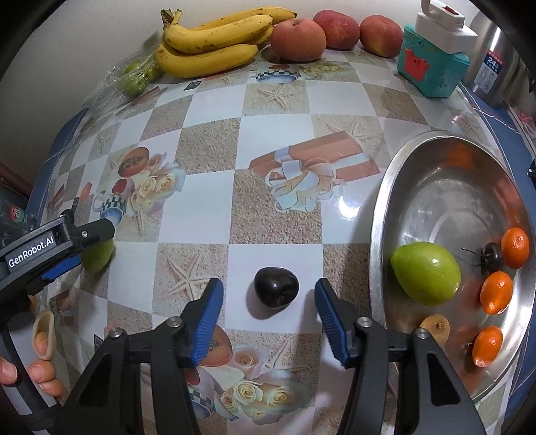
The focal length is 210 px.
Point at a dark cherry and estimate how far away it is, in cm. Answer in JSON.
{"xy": [276, 284], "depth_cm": 11.4}
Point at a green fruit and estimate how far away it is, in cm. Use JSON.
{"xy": [427, 271], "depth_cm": 9.1}
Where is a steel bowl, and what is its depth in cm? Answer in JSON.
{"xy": [438, 163], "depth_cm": 12.4}
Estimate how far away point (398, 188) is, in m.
0.114
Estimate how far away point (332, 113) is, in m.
0.164
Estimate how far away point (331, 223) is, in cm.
14.0
